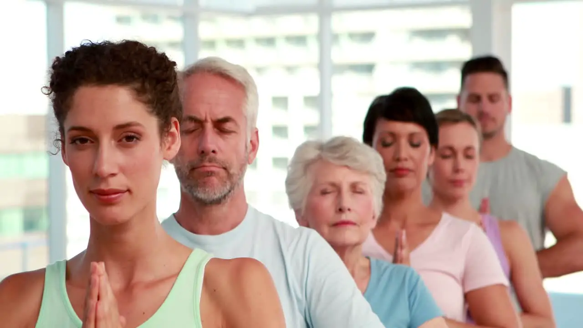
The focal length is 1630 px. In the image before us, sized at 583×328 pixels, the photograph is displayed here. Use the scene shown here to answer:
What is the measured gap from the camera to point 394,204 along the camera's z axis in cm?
497

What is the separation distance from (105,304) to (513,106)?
8100 mm

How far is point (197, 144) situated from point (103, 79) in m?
1.10

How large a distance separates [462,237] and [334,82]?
7027mm

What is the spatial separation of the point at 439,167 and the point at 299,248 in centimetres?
178

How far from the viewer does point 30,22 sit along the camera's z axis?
31.0 feet

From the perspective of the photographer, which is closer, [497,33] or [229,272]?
[229,272]

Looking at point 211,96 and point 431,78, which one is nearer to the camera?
point 211,96

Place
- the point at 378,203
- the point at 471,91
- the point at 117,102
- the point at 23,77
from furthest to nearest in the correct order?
the point at 23,77, the point at 471,91, the point at 378,203, the point at 117,102

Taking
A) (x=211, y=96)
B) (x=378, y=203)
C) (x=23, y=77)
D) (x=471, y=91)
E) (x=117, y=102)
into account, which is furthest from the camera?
(x=23, y=77)

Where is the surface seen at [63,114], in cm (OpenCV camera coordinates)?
(-37, -8, 262)

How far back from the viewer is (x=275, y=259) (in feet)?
12.0

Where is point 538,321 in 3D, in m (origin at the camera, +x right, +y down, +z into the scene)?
(0.76, 0.48, 5.02)

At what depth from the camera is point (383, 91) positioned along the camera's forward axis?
37.4ft

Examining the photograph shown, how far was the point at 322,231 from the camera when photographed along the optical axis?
4.39 m

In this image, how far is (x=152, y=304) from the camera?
2.66 meters

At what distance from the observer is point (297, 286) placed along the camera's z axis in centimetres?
359

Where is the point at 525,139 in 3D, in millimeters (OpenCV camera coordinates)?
(1492, -155, 10393)

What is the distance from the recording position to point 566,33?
10.2 metres

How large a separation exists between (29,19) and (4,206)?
3.85 feet

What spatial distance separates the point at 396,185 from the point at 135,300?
7.57 feet

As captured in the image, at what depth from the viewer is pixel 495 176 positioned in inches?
245

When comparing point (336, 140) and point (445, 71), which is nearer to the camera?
point (336, 140)
